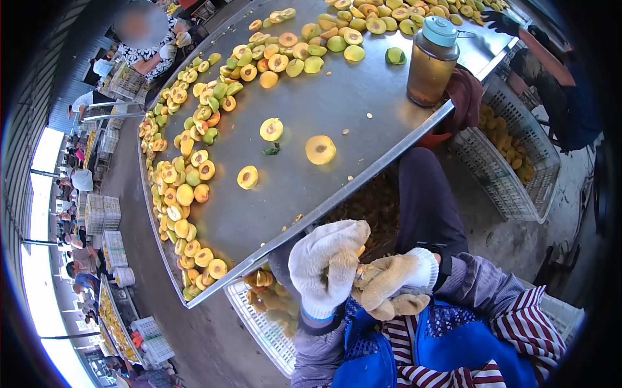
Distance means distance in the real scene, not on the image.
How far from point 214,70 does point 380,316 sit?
1041mm

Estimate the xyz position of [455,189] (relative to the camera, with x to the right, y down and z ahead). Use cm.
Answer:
(66.8, -1.4, 70.7)

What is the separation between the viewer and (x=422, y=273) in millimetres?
193

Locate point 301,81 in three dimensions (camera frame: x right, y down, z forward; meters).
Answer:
(-0.016, -0.343, 0.544)

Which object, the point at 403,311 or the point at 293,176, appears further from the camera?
the point at 293,176

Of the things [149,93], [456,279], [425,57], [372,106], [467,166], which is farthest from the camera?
[149,93]

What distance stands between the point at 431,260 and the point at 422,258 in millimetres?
18

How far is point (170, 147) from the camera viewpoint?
2.439 ft

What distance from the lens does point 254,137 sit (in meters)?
0.573

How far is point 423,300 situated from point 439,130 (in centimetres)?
68.1

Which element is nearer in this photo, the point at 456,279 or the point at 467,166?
the point at 456,279

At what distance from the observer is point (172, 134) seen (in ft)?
2.452

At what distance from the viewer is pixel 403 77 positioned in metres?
0.436

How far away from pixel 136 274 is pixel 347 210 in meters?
2.507

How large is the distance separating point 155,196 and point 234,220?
1.384ft

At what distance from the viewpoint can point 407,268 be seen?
0.623 ft

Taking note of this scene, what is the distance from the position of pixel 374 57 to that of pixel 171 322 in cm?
240.1

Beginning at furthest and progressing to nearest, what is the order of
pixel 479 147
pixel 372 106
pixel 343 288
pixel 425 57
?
pixel 479 147
pixel 372 106
pixel 425 57
pixel 343 288

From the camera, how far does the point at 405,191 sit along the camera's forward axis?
1.295 feet

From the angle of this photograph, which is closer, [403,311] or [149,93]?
[403,311]

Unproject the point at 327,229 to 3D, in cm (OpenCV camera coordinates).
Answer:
(2.1, 3.7, 19.6)

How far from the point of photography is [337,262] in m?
0.160

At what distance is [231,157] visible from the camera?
23.67 inches
